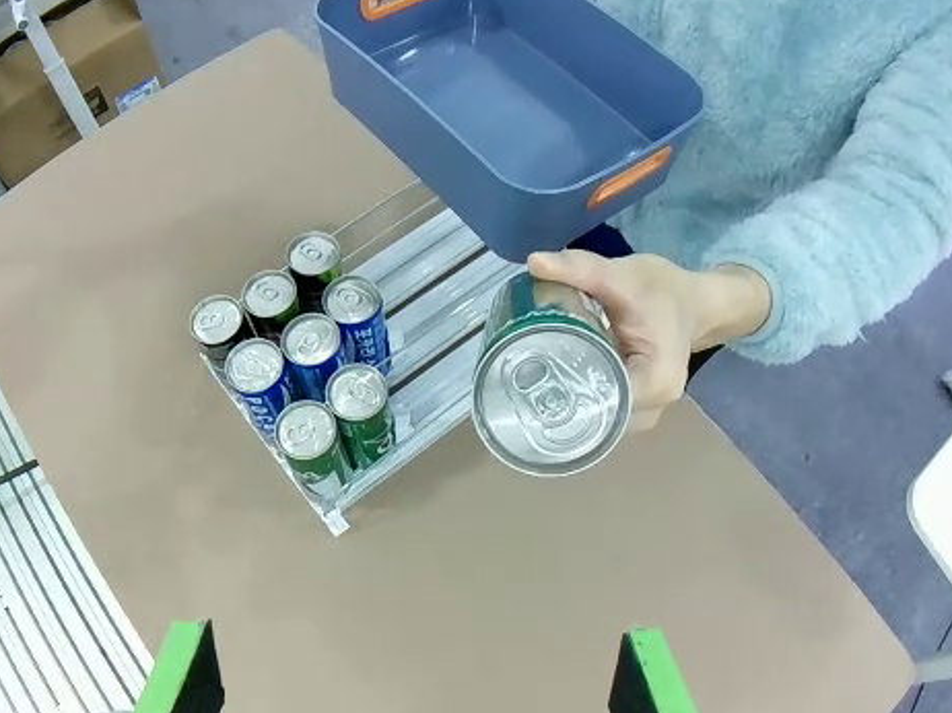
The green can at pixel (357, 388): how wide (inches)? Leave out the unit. 1.7
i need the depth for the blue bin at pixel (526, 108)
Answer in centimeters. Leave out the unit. 60.4
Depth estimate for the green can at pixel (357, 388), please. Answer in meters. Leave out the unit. 0.613
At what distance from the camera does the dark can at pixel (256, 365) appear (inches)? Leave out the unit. 24.6
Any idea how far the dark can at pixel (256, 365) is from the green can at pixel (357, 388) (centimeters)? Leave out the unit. 9.0
